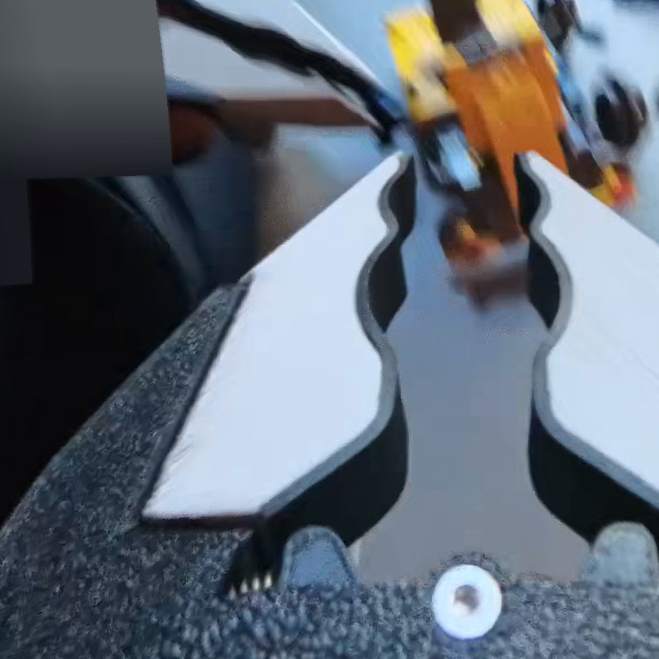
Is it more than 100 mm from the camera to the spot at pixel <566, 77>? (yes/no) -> Yes.
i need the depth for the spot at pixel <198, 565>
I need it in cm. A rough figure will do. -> 7 cm.
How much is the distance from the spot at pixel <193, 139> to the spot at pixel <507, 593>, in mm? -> 294 mm.
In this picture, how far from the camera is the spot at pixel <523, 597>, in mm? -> 55 mm.
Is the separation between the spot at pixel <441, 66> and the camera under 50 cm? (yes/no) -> Yes.
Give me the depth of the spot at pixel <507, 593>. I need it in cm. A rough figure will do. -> 6 cm.
